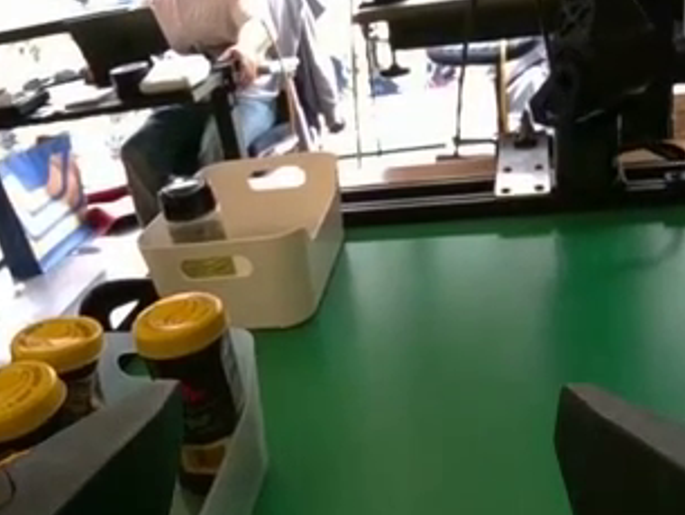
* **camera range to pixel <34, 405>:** 320mm
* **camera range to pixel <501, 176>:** 720mm
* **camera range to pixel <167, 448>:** 92mm
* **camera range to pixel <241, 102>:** 2306mm
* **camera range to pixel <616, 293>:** 538mm
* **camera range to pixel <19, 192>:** 2840mm
